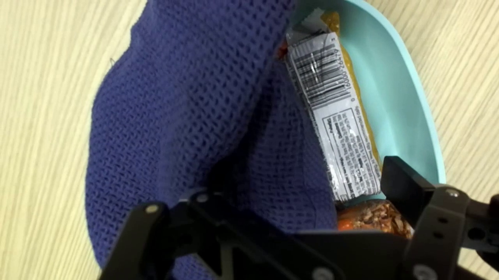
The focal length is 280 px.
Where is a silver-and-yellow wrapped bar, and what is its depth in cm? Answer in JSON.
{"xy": [339, 128], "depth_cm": 16.7}
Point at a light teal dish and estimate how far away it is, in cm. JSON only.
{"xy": [401, 77], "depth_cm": 16.7}
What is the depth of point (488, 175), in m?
0.189
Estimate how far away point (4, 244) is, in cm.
26.5
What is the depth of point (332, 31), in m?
0.161
